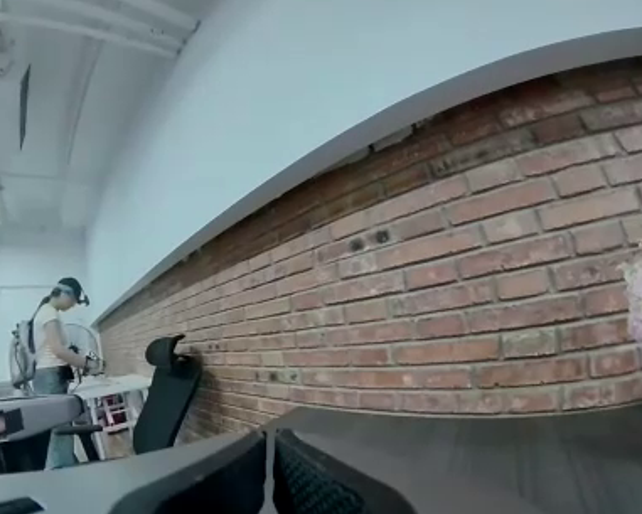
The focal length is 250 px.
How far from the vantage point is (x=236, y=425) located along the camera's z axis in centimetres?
89.7

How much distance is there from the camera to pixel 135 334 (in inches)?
68.86

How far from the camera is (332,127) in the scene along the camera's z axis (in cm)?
60.9

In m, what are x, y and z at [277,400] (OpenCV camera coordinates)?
(-0.143, 0.502, 0.788)

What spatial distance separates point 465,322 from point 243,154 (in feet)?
2.598

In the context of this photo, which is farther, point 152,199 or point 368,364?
point 152,199

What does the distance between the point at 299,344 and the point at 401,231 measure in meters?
0.451

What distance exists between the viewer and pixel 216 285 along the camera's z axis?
1061 mm

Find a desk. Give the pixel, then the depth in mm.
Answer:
(122,385), 1217 mm

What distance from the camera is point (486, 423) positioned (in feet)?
1.397

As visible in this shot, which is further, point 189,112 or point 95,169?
point 95,169

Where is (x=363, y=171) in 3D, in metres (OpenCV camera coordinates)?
(0.118, -0.238, 0.711)

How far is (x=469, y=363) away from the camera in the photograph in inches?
19.91

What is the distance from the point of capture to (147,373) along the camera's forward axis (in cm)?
157.5

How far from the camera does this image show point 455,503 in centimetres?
22.8

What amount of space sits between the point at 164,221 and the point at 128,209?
78.2 centimetres

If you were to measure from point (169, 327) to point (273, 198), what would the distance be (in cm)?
111.3

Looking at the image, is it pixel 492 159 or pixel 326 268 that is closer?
pixel 492 159
